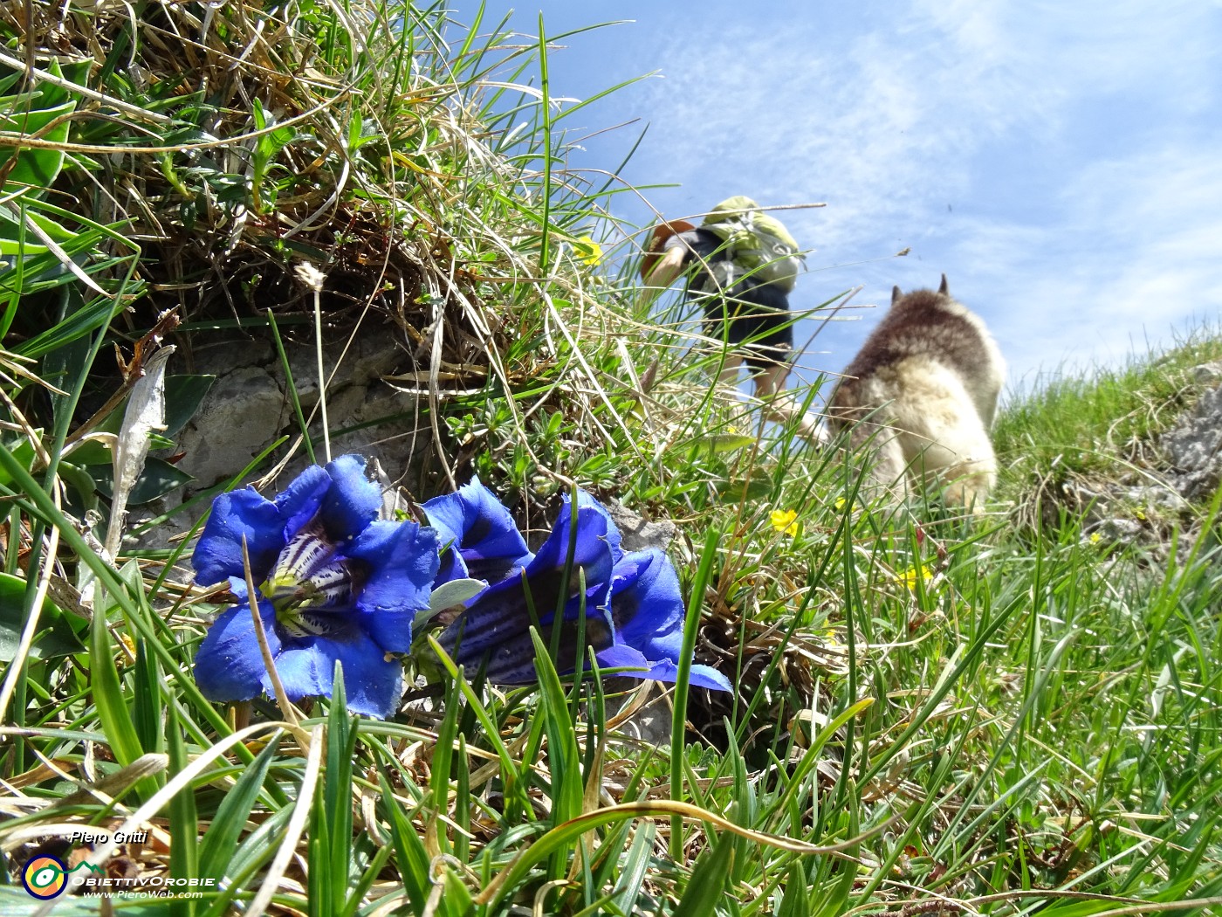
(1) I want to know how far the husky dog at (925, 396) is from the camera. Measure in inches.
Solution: 111.2
